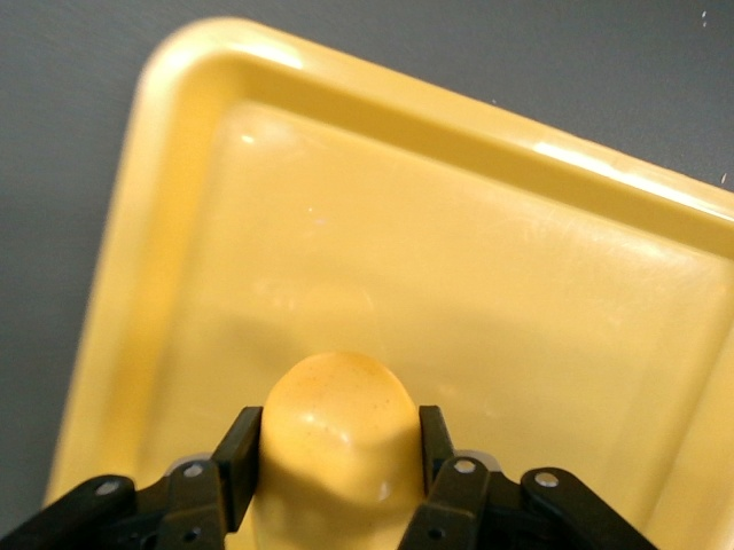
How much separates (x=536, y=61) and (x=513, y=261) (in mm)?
97

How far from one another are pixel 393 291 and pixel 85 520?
149mm

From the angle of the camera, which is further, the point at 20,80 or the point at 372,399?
the point at 20,80

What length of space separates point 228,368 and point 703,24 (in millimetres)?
284

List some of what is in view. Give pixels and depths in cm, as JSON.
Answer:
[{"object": "tray floor", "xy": [482, 285], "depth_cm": 22.1}, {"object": "glossy yellow potato", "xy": [340, 440], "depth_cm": 13.0}]

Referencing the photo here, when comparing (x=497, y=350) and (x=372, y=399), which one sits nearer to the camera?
(x=372, y=399)

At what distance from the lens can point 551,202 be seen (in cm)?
21.8

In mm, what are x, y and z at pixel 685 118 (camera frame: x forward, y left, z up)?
(221, -158, 81)

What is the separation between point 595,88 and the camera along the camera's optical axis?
0.21 meters

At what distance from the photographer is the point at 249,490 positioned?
14.0cm

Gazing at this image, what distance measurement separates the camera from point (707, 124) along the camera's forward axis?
0.729 feet

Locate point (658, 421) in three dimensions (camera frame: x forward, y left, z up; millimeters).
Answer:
(238, -156, -77)

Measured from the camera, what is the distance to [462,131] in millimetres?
191

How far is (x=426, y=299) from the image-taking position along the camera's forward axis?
0.22m

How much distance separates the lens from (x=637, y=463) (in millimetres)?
241

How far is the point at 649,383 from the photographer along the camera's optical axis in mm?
235

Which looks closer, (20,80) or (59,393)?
(20,80)

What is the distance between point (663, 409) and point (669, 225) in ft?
0.33
